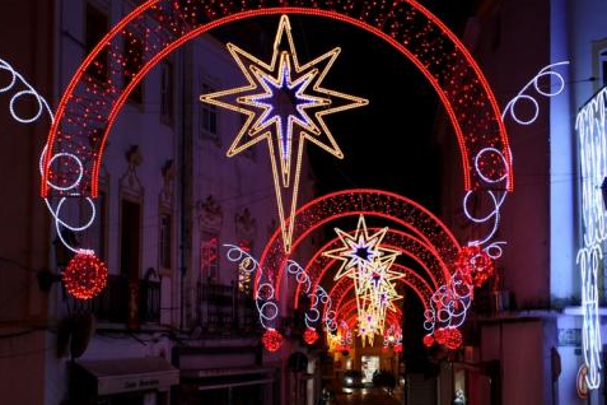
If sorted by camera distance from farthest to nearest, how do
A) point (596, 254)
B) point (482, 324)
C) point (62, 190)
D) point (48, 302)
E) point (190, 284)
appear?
1. point (482, 324)
2. point (190, 284)
3. point (596, 254)
4. point (48, 302)
5. point (62, 190)

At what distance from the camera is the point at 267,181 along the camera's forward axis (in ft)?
129

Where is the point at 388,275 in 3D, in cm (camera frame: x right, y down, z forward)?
(365, 313, 4671)

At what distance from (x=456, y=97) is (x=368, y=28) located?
26.5 meters

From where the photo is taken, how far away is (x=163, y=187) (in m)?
27.7

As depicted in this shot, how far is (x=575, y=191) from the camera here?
85.3 feet

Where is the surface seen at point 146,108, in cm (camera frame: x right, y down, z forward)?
(-372, -223, 2649)

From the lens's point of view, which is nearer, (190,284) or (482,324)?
(190,284)

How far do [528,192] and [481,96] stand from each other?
918 centimetres

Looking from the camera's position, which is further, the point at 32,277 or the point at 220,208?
the point at 220,208

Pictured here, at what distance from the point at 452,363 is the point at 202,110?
74.5 feet

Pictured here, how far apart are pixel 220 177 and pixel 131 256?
25.0 ft

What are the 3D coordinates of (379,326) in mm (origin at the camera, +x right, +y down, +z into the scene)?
(3896, 6335, 55693)

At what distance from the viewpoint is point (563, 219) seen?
25.9 meters

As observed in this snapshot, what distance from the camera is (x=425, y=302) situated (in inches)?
2000

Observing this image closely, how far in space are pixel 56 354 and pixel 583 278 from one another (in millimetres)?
11868

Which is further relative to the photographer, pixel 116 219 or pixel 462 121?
pixel 462 121

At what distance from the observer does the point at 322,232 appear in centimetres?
6766

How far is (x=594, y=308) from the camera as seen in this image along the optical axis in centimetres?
2436

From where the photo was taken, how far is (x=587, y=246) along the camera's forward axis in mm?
24977

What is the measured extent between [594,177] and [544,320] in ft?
13.9

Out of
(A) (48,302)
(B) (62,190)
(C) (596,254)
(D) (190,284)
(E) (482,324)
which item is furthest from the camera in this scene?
(E) (482,324)

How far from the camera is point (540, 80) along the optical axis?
89.3 feet
